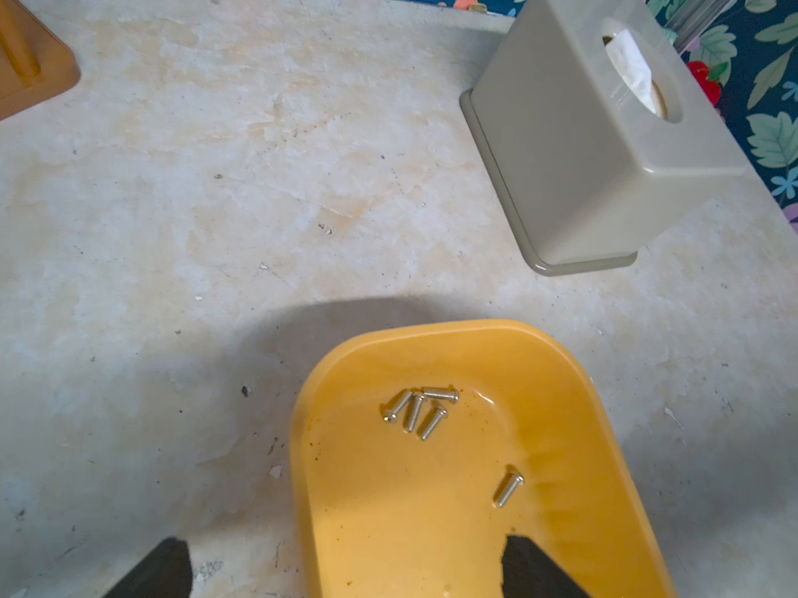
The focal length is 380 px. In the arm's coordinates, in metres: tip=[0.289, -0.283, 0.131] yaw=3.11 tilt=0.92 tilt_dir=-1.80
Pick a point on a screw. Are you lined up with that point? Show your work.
Screw: at (418, 396)
Where the gripper would land if it went straight down: (304, 536)
Error right in the picture ≈ 0.065 m
Error up in the picture ≈ 0.073 m
Picture right, in the arm's axes = (cos(yaw), sin(yaw)) = (cos(3.11), sin(3.11)) = (-1.000, 0.032)
Picture up, in the arm's axes = (-sin(yaw), cos(yaw)) = (-0.032, -1.000)
Move = error right · picture right + error up · picture up = 0.065 · (-1.000, 0.032) + 0.073 · (-0.032, -1.000) = (-0.067, -0.071) m
Target = tip + move = (0.289, -0.283) + (-0.067, -0.071) = (0.222, -0.354) m
Length of the move = √((-0.067)² + (-0.071)²) = 0.098 m
Lined up (within 0.02 m)? 0.098 ≥ 0.02, so no
